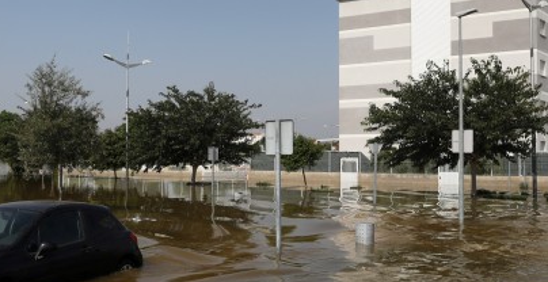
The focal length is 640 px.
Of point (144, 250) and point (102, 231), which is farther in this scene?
point (144, 250)

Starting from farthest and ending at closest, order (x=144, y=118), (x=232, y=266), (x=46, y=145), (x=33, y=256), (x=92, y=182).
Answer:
(x=92, y=182) > (x=144, y=118) > (x=46, y=145) > (x=232, y=266) > (x=33, y=256)

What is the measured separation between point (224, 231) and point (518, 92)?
18253 mm

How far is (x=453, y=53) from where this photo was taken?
5493cm

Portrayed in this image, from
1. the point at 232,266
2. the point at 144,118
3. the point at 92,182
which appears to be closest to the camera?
the point at 232,266

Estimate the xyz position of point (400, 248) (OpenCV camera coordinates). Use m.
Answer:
(2.78, 2.37, 13.99)

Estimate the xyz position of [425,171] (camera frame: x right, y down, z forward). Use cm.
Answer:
(1226, 249, 5188)

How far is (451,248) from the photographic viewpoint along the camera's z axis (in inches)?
556

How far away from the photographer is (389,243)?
14942 millimetres

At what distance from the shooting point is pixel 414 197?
33.9 m

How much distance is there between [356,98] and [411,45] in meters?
6.88

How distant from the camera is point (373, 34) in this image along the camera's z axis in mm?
59485

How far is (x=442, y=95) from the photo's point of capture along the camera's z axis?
30888 mm

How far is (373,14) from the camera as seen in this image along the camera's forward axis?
5972 centimetres

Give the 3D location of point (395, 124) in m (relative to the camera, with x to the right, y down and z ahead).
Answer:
(5.97, -0.83, 31.53)

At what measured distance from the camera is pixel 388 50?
58.4 m

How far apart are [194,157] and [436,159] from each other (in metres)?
13.7

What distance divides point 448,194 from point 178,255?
27041 mm

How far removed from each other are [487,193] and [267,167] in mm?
34063

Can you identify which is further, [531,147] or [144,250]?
[531,147]

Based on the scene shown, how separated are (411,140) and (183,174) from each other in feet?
130

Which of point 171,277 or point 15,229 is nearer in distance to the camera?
point 15,229

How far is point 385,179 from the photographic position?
5268cm
